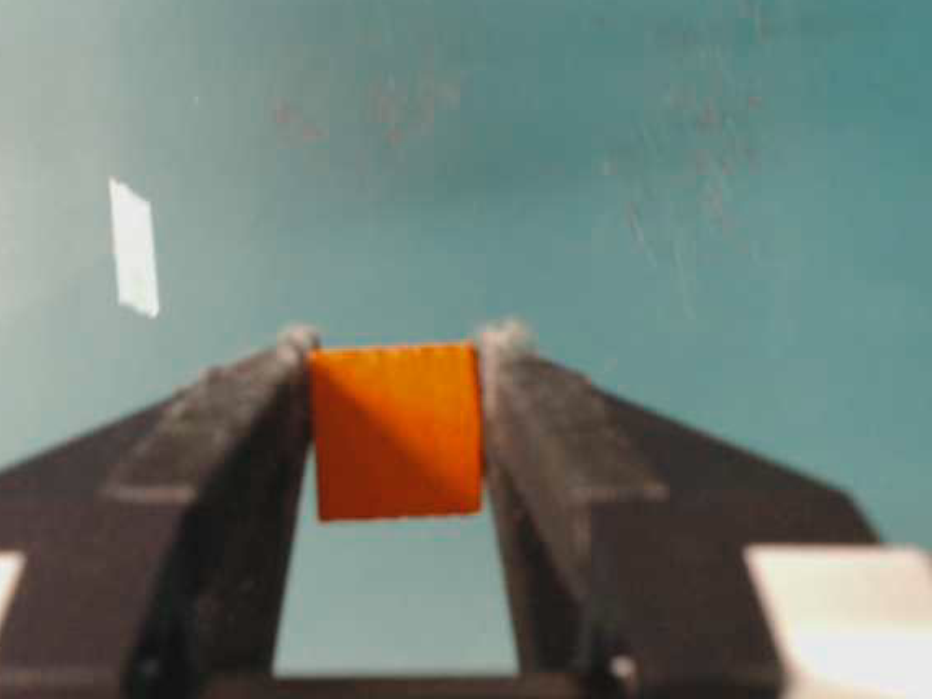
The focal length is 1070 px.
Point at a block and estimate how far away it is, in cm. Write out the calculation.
Pixel: (395, 432)
Opposite edges: (393, 347), (401, 517)
Size in pixels = √((401 − 393)² + (517 − 347)²) = 170 px
Real size ≈ 2.4 cm
Depth = focal length × real size ÷ size in pixels = 1070 × 2.4 ÷ 170 = 15.1 cm
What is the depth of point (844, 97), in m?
0.320
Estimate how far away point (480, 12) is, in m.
0.325
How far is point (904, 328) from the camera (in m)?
0.312
